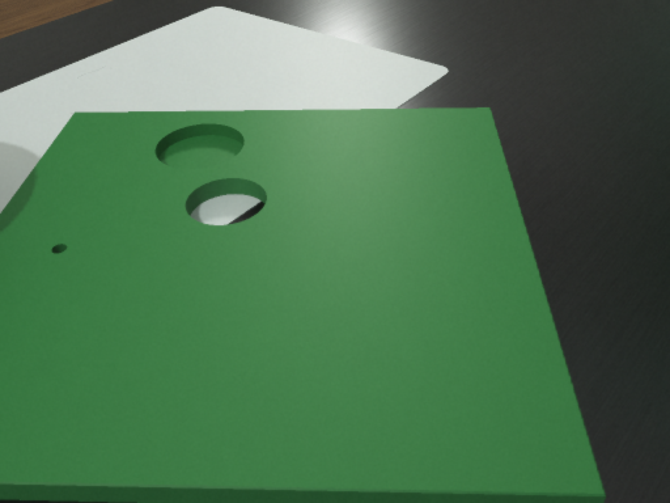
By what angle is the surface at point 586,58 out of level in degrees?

0 degrees

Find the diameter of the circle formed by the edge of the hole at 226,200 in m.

0.034 meters

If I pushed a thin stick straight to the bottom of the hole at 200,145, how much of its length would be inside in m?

0.006 meters

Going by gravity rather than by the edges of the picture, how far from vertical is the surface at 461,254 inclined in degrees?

90 degrees

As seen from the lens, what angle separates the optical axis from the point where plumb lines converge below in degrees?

50 degrees

